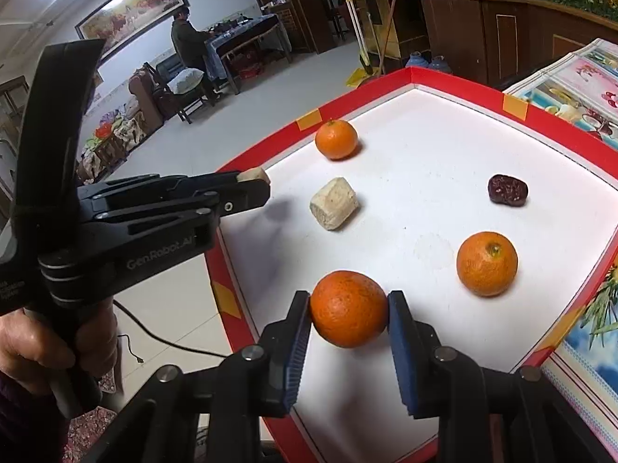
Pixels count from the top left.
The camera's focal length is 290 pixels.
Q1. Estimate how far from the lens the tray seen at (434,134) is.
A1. 22.6cm

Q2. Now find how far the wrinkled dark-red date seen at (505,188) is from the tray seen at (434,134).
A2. 9.4cm

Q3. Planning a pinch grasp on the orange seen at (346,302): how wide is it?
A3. 3.0cm

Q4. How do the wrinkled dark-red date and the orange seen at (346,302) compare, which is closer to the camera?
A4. The orange

